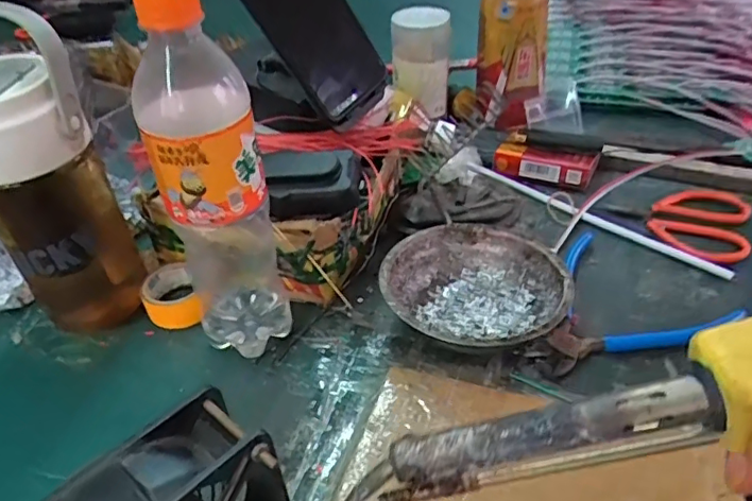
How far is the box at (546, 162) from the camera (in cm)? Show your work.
Opposite edges: (492, 159), (594, 172)
Real size parallel to the image plane: about 9.6 cm
Apparent size = sqrt((594 - 492)^2 + (172 - 159)^2) = 103 px
Focal length: about 600 px
Depth = focal length * real size / apparent size = 600 * 9.6 / 103 = 55.9 cm
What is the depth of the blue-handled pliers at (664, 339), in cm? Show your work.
Opposite edges: (553, 373), (745, 313)
Real size parallel to the image plane: about 14.2 cm
Apparent size = sqrt((745 - 553)^2 + (373 - 313)^2) = 201 px
Depth = focal length * real size / apparent size = 600 * 14.2 / 201 = 42.4 cm
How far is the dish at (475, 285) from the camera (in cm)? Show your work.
Opposite edges: (384, 257), (566, 317)
Real size parallel to the image plane: about 13.5 cm
Apparent size = sqrt((566 - 384)^2 + (317 - 257)^2) = 192 px
Depth = focal length * real size / apparent size = 600 * 13.5 / 192 = 42.2 cm
